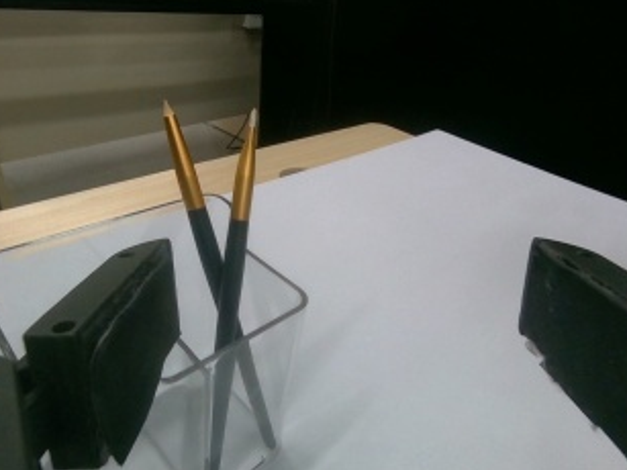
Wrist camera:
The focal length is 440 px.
Along the camera's viewing axis, point 103,50 is 1.33 metres out.
The scene depth at point 76,189 is 1.56 metres.
Point 568,442 sits deeper in the scene than point 576,366, by 0.15 metres.
The direct distance between point 103,50 and point 568,442 works out to 1.51 metres.
Between point 338,113 and point 64,450, the one that comes first in depth is point 64,450.
The vector from point 113,125 to point 64,450 has a length of 1.60 metres.
The vector from point 76,189 to point 338,113 has a length of 0.97 metres.
In this image, the depth of point 113,125 is roughly 1.47 metres.
